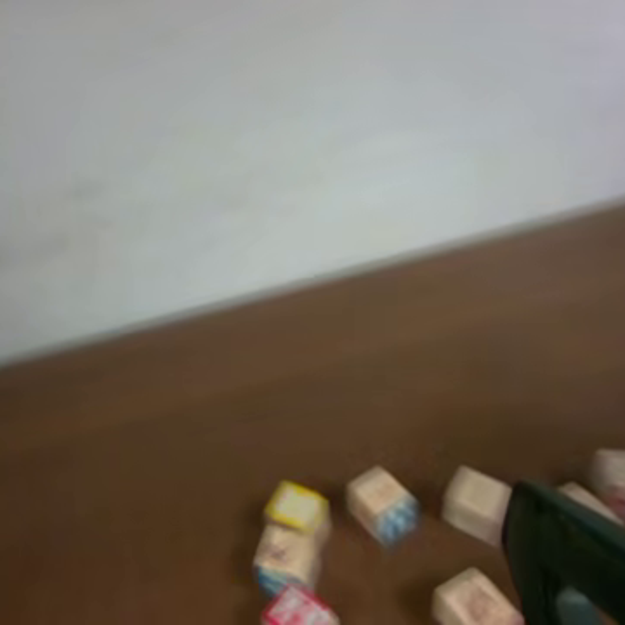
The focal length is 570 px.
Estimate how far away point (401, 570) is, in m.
0.372
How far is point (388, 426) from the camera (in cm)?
47.5
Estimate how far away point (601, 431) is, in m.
0.434
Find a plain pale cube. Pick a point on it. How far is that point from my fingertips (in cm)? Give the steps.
Where the fingertips would meet: at (227, 513), depth ≈ 9.5 cm
Plain pale cube: at (476, 502), depth ≈ 36.9 cm
Ahead = object depth - fingertip depth = 36.9 - 9.5 = 27.4 cm
Right of the fingertips ≈ 16.1 cm
Down from the fingertips ≈ 9.1 cm
Total distance = √(ahead² + right² + down²) = √(27.4² + 16.1² + 9.1²) = 33.1 cm
